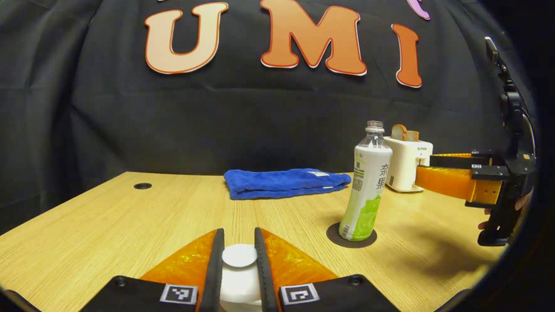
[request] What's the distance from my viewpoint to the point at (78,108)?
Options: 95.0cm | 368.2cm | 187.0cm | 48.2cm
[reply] 48.2cm
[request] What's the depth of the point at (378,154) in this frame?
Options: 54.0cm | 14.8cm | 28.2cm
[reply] 28.2cm
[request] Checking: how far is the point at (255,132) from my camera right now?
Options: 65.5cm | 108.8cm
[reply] 65.5cm
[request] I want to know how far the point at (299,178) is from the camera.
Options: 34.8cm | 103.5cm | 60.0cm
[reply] 60.0cm
